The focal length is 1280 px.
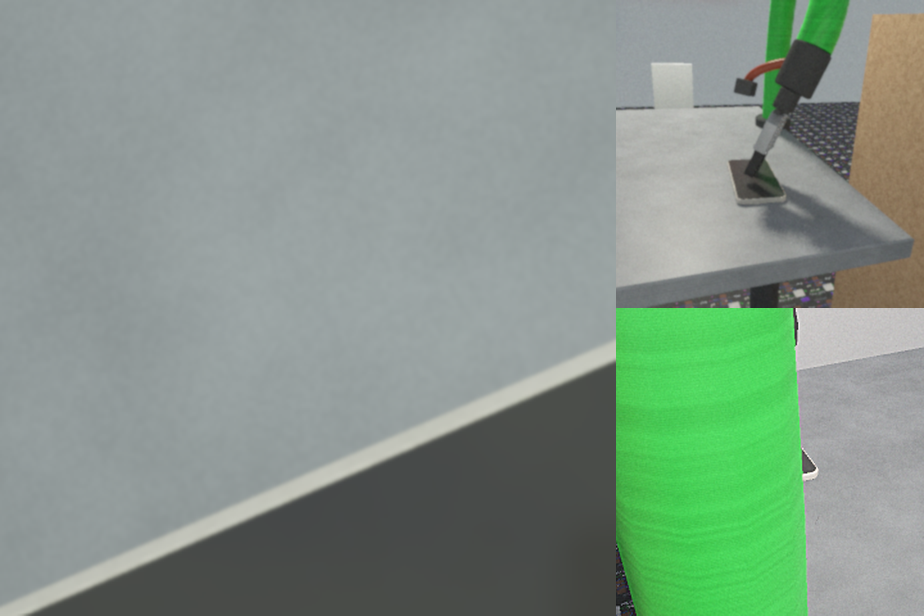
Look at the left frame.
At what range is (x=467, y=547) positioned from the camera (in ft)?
0.390

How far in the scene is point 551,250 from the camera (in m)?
0.131

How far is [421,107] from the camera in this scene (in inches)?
5.45

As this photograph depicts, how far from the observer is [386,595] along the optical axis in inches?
4.73

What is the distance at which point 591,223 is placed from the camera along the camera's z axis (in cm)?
13.1

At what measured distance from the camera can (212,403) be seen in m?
0.138

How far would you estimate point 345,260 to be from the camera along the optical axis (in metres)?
0.137

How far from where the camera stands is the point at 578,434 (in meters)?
0.118
